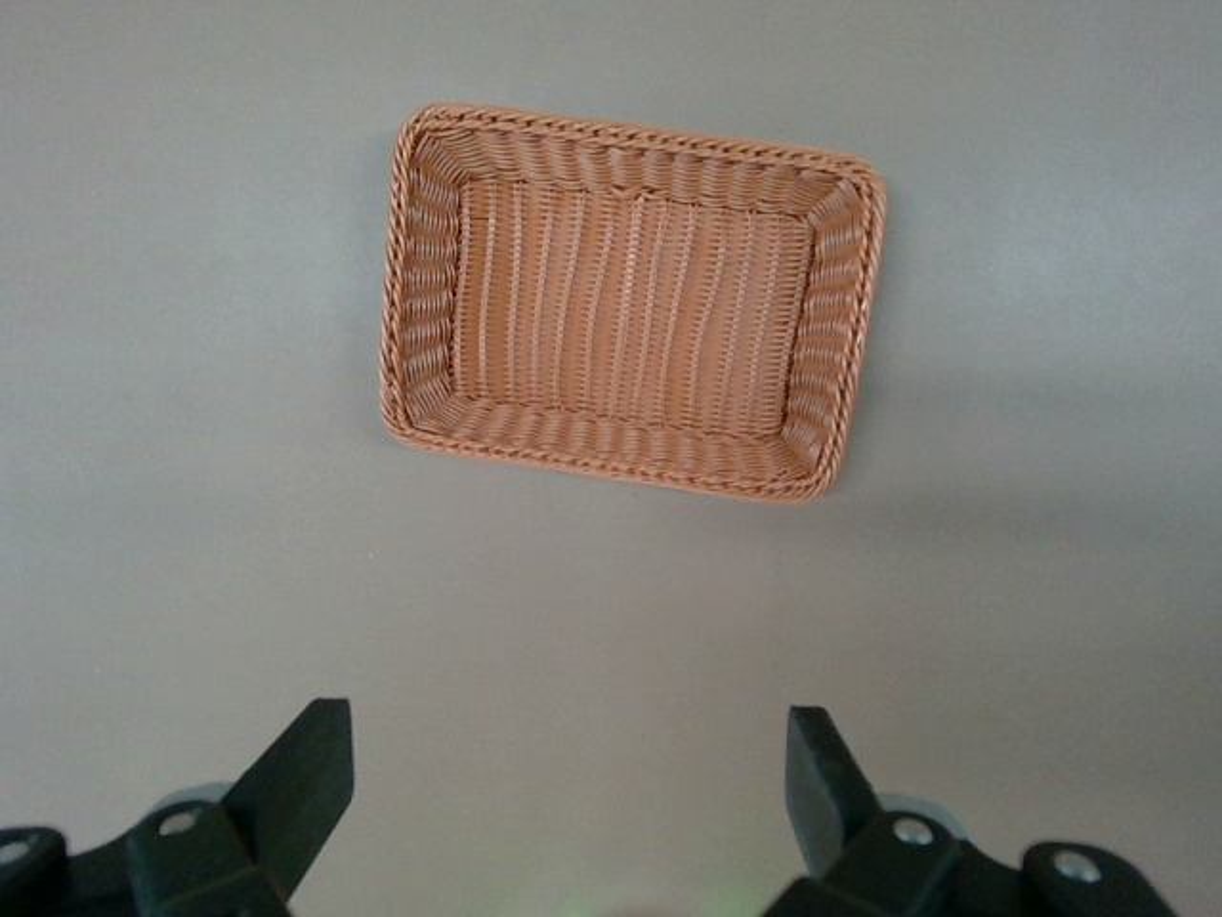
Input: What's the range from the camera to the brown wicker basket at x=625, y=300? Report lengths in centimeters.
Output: approx. 58.2 centimeters
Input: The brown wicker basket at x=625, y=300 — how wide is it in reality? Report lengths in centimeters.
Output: approx. 24.3 centimeters
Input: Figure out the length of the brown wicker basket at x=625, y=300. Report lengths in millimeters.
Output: approx. 343 millimeters
